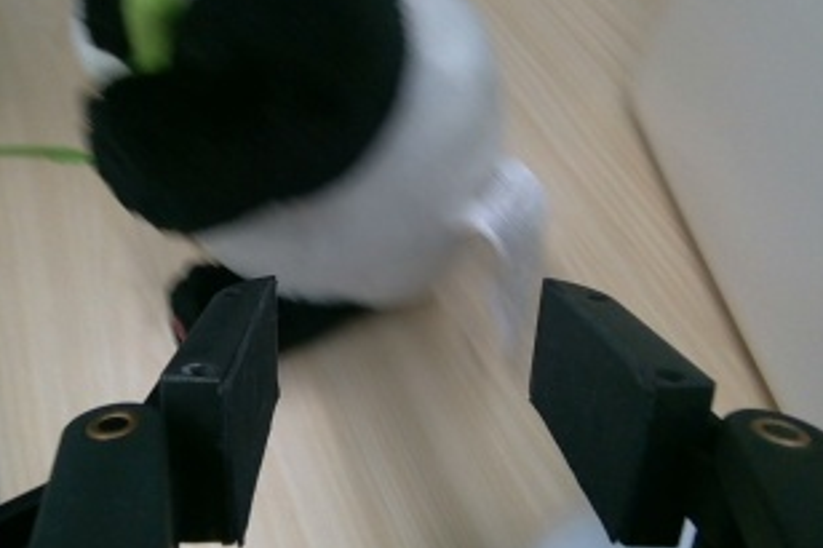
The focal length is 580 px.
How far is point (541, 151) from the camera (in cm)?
29.5
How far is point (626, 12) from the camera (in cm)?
34.2
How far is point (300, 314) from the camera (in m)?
0.233
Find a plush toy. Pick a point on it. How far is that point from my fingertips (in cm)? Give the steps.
Where the fingertips would meet: at (395, 312), depth ≈ 11.2 cm
Plush toy: at (297, 102), depth ≈ 14.3 cm
Ahead = object depth - fingertip depth = 14.3 - 11.2 = 3.1 cm
Right of the fingertips ≈ -2.1 cm
Down from the fingertips ≈ -4.9 cm
Total distance = √(ahead² + right² + down²) = √(3.1² + (-2.1)² + (-4.9)²) = 6.2 cm
